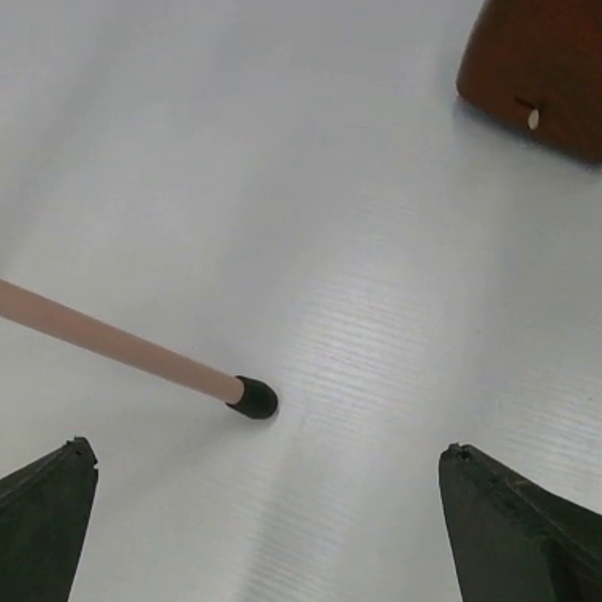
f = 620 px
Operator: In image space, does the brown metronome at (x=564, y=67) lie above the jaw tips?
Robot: Yes
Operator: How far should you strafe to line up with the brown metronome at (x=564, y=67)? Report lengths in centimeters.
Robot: Right: 15.3 centimetres
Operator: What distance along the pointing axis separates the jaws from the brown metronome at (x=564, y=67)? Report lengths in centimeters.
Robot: 26.4 centimetres
